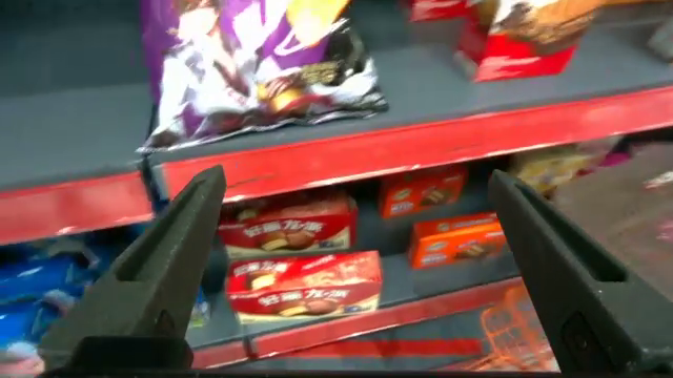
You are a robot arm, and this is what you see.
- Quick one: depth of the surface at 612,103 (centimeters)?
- About 34.8 cm.
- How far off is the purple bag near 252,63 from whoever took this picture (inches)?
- That's 9.9 in.
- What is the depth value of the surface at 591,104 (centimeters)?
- The surface at 591,104 sits about 34.3 cm away.
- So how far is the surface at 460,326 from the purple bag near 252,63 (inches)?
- That's roughly 29.2 in.
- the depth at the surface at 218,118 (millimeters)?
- I'd say 265 mm.
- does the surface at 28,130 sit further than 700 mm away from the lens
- No.
